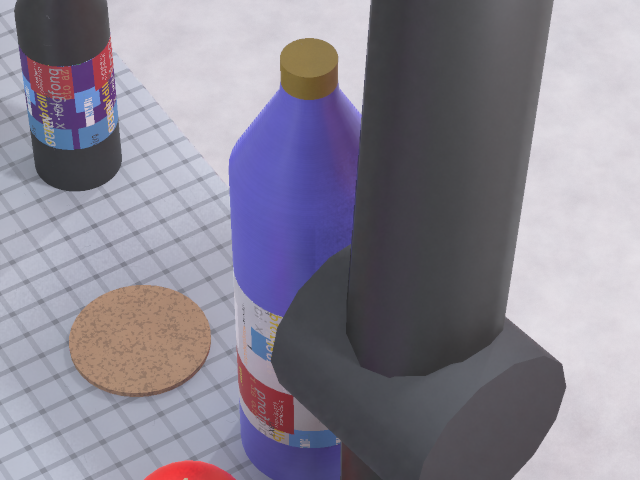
| depth at the coaster near x=140, y=340 | 1.42 meters |
| viewer distance to the point at x=163, y=358 | 1.41 meters |
| straight-line distance the point at x=121, y=14 to the point at x=78, y=315 | 1.31 meters |
| the point at x=78, y=315 observed depth | 1.43 meters |
| the point at x=229, y=269 distance from viewpoint | 1.46 meters |
| the point at x=121, y=14 or the point at x=149, y=309 nearer camera | the point at x=149, y=309 |
| the point at x=287, y=469 z-depth | 1.33 meters |
| range to the point at x=393, y=152 | 1.00 meters |
